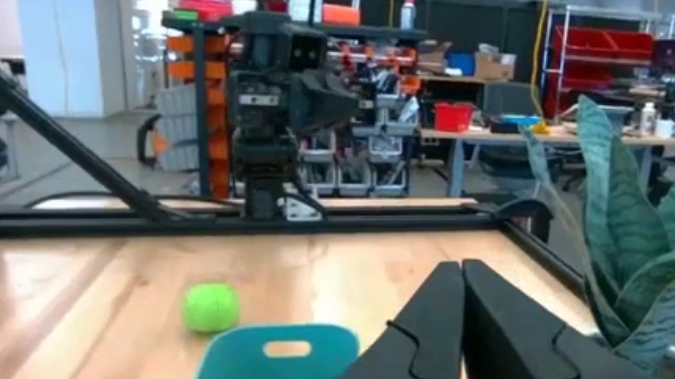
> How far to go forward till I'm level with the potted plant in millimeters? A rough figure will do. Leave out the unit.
191
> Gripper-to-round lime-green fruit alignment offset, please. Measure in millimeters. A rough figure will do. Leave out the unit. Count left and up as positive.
191, -204
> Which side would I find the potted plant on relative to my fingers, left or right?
right
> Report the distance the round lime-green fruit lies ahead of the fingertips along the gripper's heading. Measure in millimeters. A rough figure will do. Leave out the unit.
300
